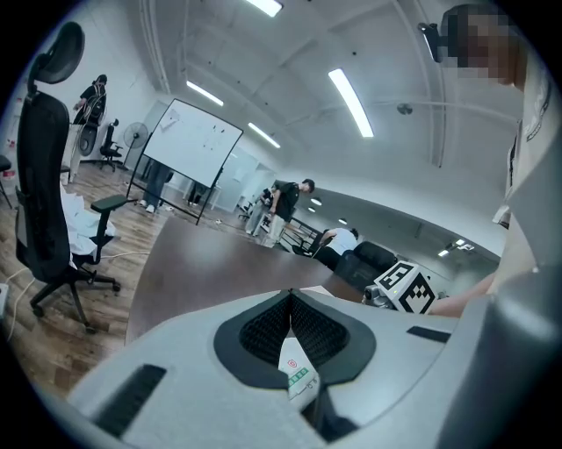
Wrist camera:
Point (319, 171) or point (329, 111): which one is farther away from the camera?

point (319, 171)

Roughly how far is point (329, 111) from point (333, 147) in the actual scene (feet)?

4.4

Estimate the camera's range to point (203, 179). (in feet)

5.0

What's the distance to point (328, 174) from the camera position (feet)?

12.0

